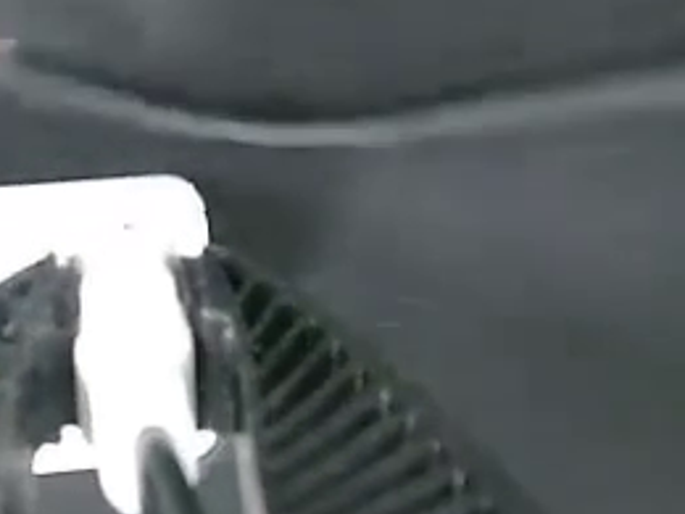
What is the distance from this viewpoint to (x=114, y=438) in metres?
0.12

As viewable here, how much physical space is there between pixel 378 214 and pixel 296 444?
0.05m

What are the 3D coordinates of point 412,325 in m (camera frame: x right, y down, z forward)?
(0.009, 0.009, 0.157)

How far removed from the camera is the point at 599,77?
0.14 m

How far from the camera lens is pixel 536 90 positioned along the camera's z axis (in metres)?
0.14

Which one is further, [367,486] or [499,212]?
[499,212]

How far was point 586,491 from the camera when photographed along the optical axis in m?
0.17

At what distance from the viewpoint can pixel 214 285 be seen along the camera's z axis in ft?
0.42

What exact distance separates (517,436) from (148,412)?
65 millimetres

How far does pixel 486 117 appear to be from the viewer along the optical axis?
0.15 meters

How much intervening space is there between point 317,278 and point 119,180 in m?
0.03

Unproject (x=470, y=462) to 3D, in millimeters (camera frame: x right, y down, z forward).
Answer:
(11, 17, 102)

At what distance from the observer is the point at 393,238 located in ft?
0.50

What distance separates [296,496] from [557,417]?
0.07 metres

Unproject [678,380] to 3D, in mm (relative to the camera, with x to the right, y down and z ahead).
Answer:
(45, 16, 166)

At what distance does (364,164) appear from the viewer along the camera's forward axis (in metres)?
0.15

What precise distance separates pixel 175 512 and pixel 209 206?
0.05 meters

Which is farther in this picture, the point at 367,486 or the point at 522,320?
the point at 522,320

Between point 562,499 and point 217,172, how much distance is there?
69 mm

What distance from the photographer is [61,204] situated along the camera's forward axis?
0.14 metres
